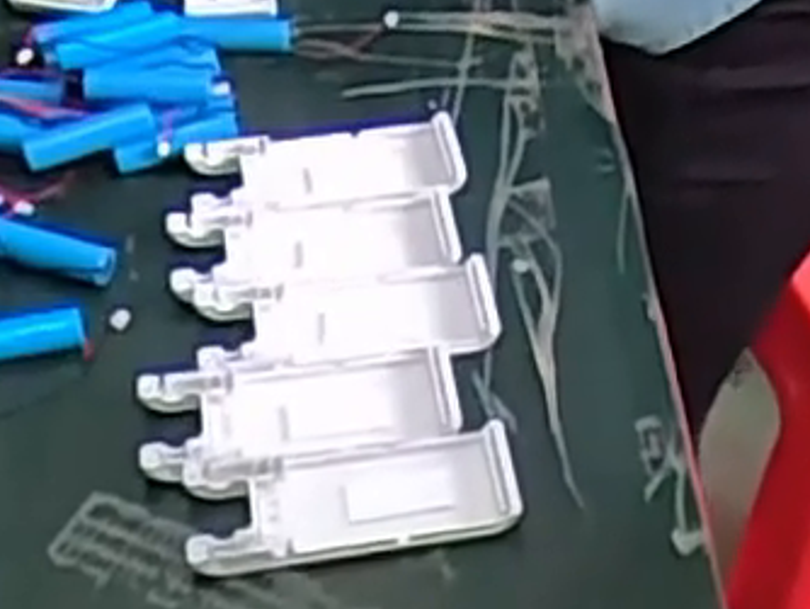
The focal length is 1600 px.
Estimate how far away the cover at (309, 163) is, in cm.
62.8
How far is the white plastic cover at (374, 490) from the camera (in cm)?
51.6
